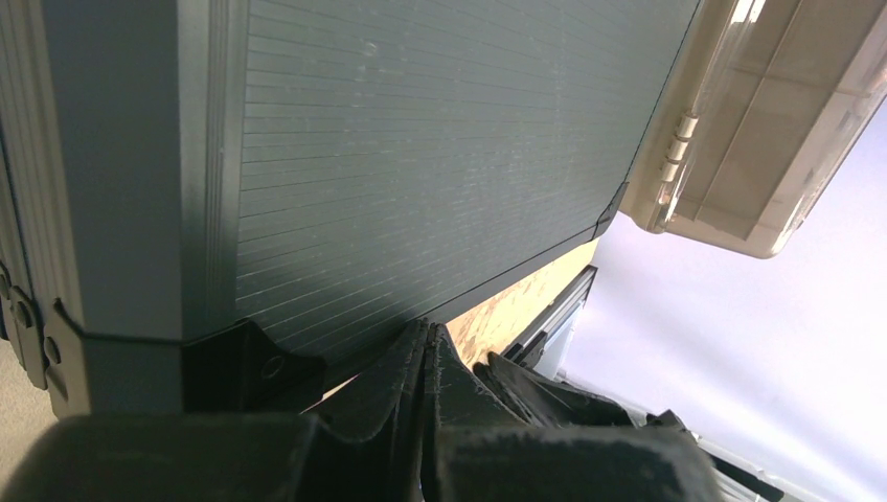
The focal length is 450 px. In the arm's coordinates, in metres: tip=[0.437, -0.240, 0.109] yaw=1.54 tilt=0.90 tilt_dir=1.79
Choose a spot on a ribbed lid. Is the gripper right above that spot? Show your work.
Ribbed lid: pixel (418, 137)
Going straight down, the gripper lands at: (420, 324)
Offset right in the image ≈ 0.001 m
Offset up in the image ≈ 0.065 m
Image right, in the arm's axes = (cos(yaw), sin(yaw)) = (cos(1.54), sin(1.54)) = (0.031, 1.000)
Image up, in the arm's axes = (-sin(yaw), cos(yaw)) = (-1.000, 0.031)
Move = offset right × image right + offset up × image up = 0.001 × (0.031, 1.000) + 0.065 × (-1.000, 0.031) = (-0.065, 0.003) m
New position = tip + move = (0.437, -0.240) + (-0.065, 0.003) = (0.372, -0.237) m
Distance to move = √((-0.065)² + 0.003²) = 0.065 m
Lined up (within 0.02 m)? 0.065 ≥ 0.02, so no
